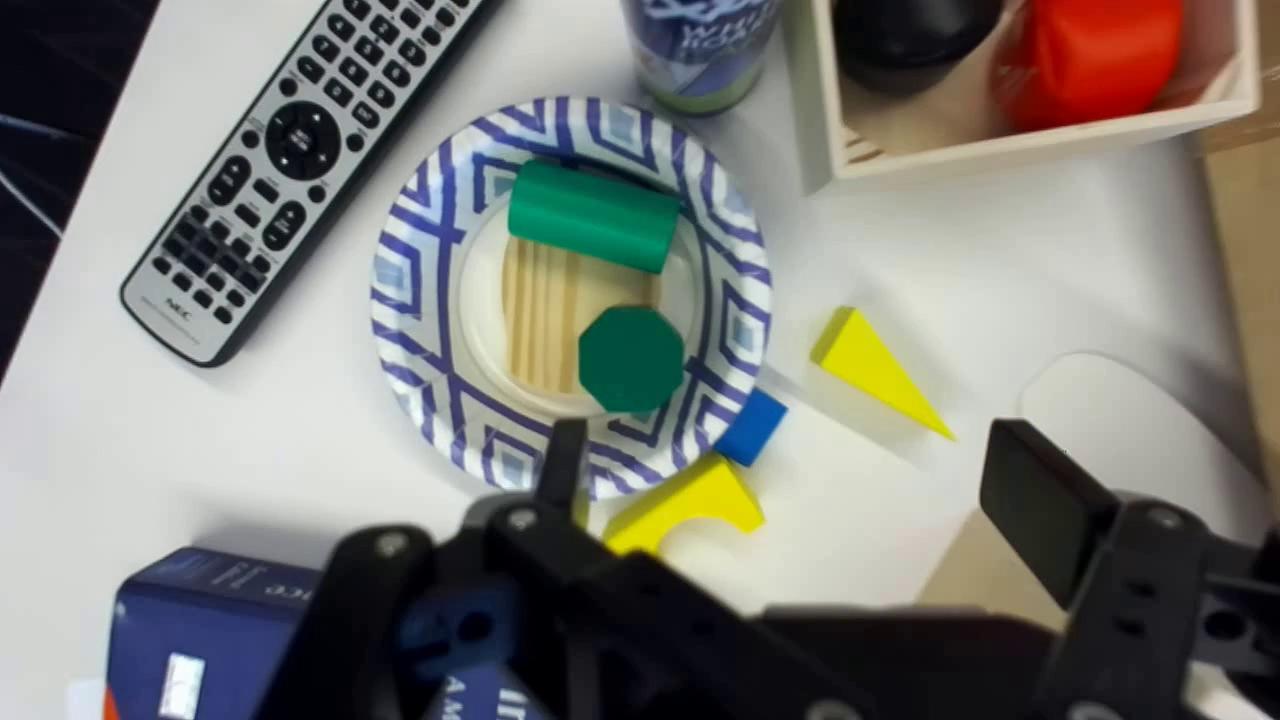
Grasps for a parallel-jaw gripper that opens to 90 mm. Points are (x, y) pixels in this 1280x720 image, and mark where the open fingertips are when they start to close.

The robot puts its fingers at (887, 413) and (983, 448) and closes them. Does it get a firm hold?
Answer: No

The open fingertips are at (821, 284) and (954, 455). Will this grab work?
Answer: Yes

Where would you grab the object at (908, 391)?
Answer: [[835, 413], [912, 351]]

